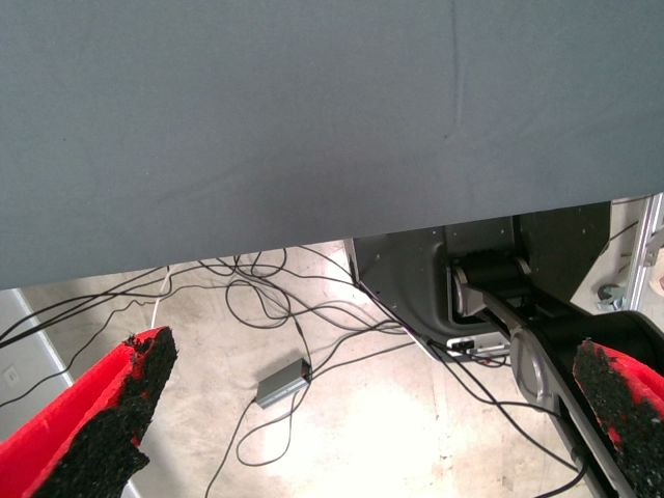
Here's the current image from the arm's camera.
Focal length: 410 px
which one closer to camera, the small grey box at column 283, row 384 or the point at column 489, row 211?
The point at column 489, row 211.
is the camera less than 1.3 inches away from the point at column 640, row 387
No.
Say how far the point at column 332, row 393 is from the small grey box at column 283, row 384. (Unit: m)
0.202 meters.
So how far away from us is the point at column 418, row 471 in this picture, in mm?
1677 millimeters.
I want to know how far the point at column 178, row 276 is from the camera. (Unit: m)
1.229 meters.
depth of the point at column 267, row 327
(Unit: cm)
133.0 centimeters.
